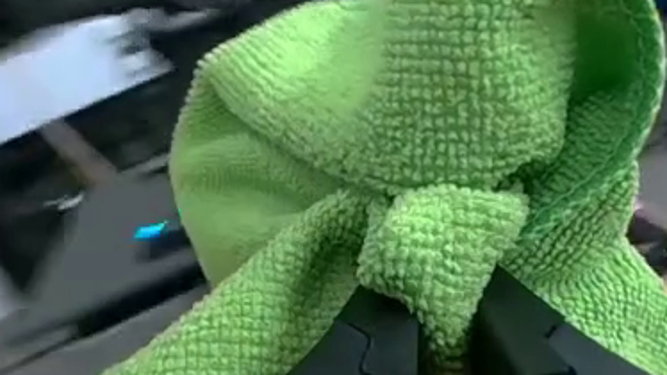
### closest to cam between the spot at <468, 97> and the spot at <157, 250>? Reply in plain English.
The spot at <468, 97> is in front.

### closest to cam between the spot at <82, 168> and the spot at <500, 124>? Reply in plain English.
The spot at <500, 124> is in front.

### Say the depth of the spot at <616, 40>. Answer in centimetres. A rough figure will do. Reply in plain English.
Somewhere near 9 cm.

### What depth would a depth sensor at the camera report for the spot at <395, 290>? Answer in centimetres. A rough figure will do. Reply in plain English.
That's 8 cm.

### Report the depth value at the spot at <541, 218>. Answer in centimetres. A rough figure will do. Reply in plain English.
Around 10 cm.

### Please determine how far apart the spot at <541, 218> and the spot at <395, 290> are. Answer in centimetres. A rough figure will do. Reply in plain English.
Somewhere around 3 cm.

